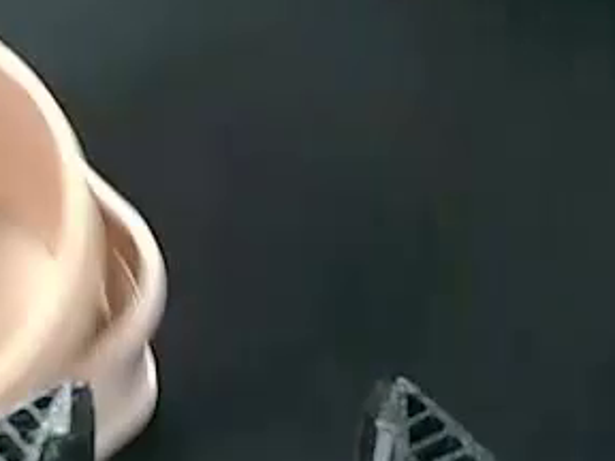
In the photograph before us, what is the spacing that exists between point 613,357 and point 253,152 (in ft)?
0.45

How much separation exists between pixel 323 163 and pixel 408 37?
0.188ft

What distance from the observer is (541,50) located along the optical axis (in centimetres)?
36.7

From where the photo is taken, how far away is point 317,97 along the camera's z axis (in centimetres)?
35.3

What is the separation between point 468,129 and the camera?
357 millimetres

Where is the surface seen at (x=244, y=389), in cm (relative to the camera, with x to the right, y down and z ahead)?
(-2.1, 5.3, 32.4)

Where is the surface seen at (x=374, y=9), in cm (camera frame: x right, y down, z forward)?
(2.4, -8.1, 36.4)

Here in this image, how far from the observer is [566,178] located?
1.169 feet

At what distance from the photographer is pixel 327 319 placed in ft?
1.09

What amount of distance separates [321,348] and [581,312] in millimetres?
88

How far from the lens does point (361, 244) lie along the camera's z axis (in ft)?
1.12

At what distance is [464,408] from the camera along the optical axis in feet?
1.09

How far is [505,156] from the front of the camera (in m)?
0.36

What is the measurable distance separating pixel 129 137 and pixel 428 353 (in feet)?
0.42

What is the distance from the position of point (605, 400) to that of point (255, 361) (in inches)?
4.53

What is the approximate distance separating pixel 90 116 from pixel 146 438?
116 millimetres

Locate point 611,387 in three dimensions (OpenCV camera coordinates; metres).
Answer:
(0.099, 0.052, 0.340)

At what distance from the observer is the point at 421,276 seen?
342 mm
